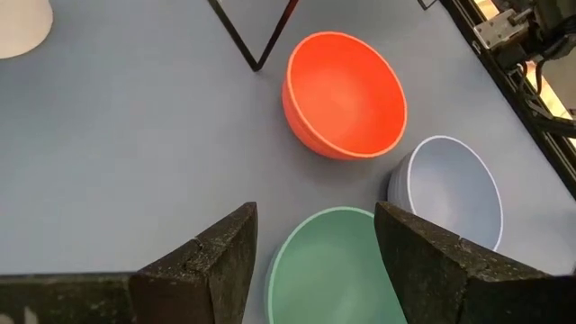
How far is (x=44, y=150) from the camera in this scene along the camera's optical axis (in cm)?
25.2

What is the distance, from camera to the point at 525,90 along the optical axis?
56.0 centimetres

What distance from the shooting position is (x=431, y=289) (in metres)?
0.071

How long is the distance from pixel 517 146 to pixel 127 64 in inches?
25.18

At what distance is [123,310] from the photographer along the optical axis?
0.035 metres

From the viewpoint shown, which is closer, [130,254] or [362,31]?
[130,254]

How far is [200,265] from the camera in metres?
0.061

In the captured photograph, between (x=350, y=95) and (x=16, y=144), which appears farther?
(x=350, y=95)

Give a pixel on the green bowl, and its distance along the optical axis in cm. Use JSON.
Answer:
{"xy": [333, 269], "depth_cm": 30.8}

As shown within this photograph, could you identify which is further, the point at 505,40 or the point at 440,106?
the point at 505,40

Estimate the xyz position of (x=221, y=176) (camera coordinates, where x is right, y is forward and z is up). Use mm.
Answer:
(-73, 307, -13)

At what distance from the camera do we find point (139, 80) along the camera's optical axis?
0.302m

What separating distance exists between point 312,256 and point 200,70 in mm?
242

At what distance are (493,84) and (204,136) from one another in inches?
22.42

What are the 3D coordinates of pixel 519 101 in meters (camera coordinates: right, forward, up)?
(0.442, 0.556, 0.123)

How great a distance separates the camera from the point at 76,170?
0.258 meters

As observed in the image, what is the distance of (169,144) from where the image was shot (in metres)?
0.296

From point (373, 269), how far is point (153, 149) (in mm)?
255
